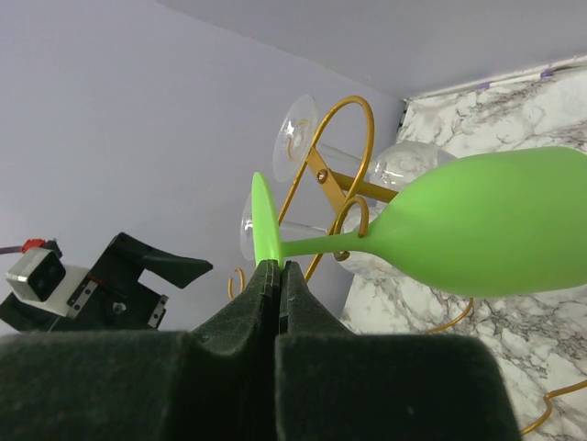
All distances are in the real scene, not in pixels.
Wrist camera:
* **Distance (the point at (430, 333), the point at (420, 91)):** 46.7 cm
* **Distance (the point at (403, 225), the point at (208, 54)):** 62.8 cm
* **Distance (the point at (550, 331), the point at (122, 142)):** 70.6 cm
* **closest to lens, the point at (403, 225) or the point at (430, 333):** The point at (403, 225)
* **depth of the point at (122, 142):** 65.2 cm
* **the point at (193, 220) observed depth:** 71.7 cm
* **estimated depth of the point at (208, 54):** 67.0 cm
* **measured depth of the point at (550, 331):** 39.6 cm
